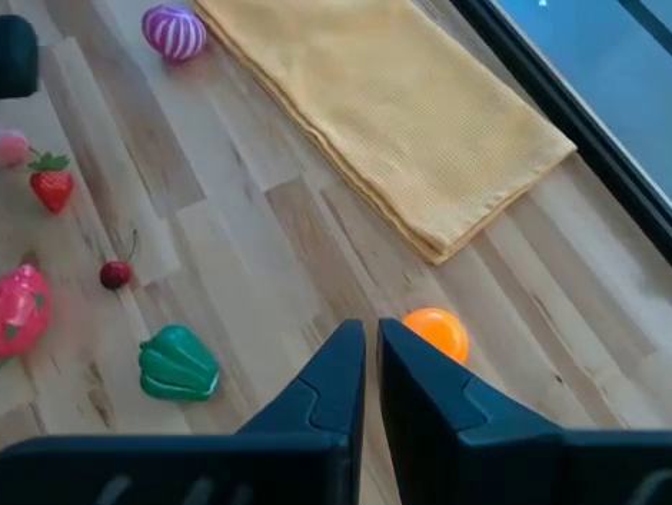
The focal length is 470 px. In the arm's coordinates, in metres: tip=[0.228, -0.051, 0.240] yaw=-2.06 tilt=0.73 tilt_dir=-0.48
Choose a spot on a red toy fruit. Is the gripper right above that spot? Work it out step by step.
Red toy fruit: at (50, 180)
Going straight down, the gripper lands at: (339, 411)
Gap right in the image ≈ -0.239 m
Gap up in the image ≈ 0.177 m
Image right, in the arm's axes = (cos(yaw), sin(yaw)) = (cos(-2.06), sin(-2.06)) = (-0.470, -0.883)
Image up, in the arm's axes = (-sin(yaw), cos(yaw)) = (0.883, -0.470)
Move = gap right * image right + gap up * image up = -0.239 * (-0.470, -0.883) + 0.177 * (0.883, -0.470) = (0.269, 0.128) m
Goal = tip + move = (0.228, -0.051) + (0.269, 0.128) = (0.497, 0.077) m
Distance to move = sqrt(0.269^2 + 0.128^2) = 0.298 m
Lined up (within 0.02 m)? 0.298 >= 0.02, so no
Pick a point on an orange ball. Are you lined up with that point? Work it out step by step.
Orange ball: at (438, 326)
Going straight down, the gripper lands at: (339, 411)
Gap right in the image ≈ 0.073 m
Gap up in the image ≈ 0.059 m
Image right, in the arm's axes = (cos(yaw), sin(yaw)) = (cos(-2.06), sin(-2.06)) = (-0.470, -0.883)
Image up, in the arm's axes = (-sin(yaw), cos(yaw)) = (0.883, -0.470)
Move = gap right * image right + gap up * image up = 0.073 * (-0.470, -0.883) + 0.059 * (0.883, -0.470) = (0.018, -0.092) m
Goal = tip + move = (0.228, -0.051) + (0.018, -0.092) = (0.246, -0.143) m
Distance to move = sqrt(0.018^2 + (-0.092)^2) = 0.094 m
Lined up (within 0.02 m)? 0.094 >= 0.02, so no
